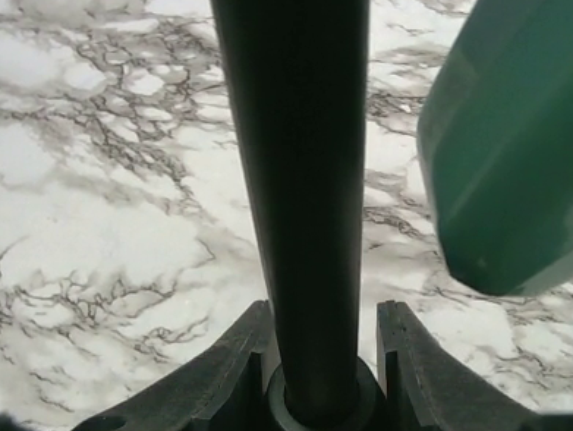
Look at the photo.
**does the stand pole at (x=286, y=107) sit closer to the lens than the surface at (x=453, y=367) does**
Yes.

**does the surface at (x=192, y=355) sit closer to the lens than the surface at (x=66, y=65) does**
Yes.

**does the surface at (x=307, y=264) sit closer to the lens than the surface at (x=217, y=332) does**
Yes.

**does the surface at (x=202, y=90) sit closer to the lens than the surface at (x=142, y=415) does**
No.

